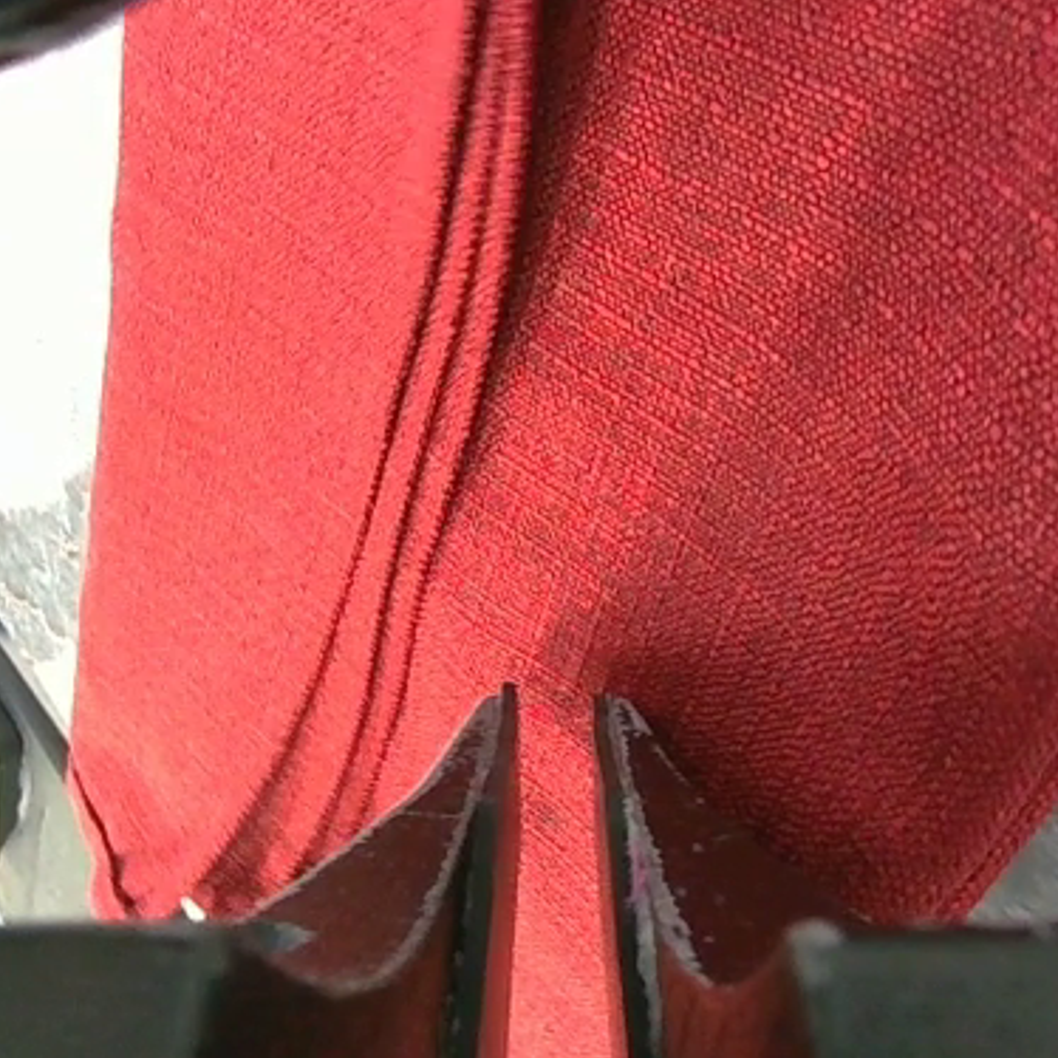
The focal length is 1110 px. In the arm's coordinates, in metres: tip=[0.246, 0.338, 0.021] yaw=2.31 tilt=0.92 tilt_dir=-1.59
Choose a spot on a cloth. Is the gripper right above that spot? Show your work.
Cloth: at (787, 321)
Spot straight below the gripper: (607, 704)
Offset right in the image ≈ 0.027 m
Offset up in the image ≈ 0.054 m
Image right, in the arm's axes = (cos(yaw), sin(yaw)) = (cos(2.31), sin(2.31)) = (-0.674, 0.739)
Image up, in the arm's axes = (-sin(yaw), cos(yaw)) = (-0.739, -0.674)
Move = offset right · image right + offset up · image up = 0.027 · (-0.674, 0.739) + 0.054 · (-0.739, -0.674) = (-0.058, -0.016) m
Goal = tip + move = (0.246, 0.338) + (-0.058, -0.016) = (0.188, 0.322) m
Distance to move = √((-0.058)² + (-0.016)²) = 0.060 m
Lined up (within 0.02 m)? 0.060 ≥ 0.02, so no
